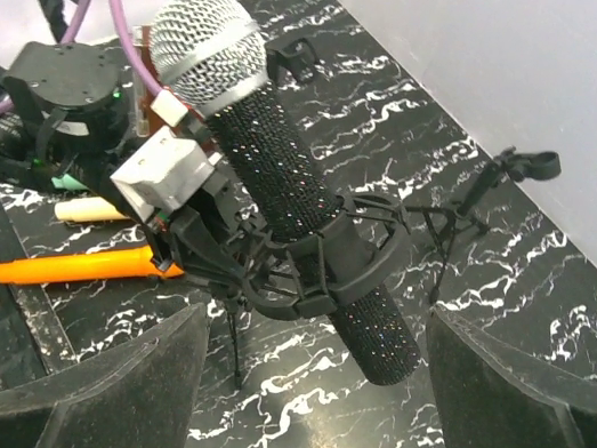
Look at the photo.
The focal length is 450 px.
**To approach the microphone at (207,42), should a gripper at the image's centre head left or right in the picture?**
left

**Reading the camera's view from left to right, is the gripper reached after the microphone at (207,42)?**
yes

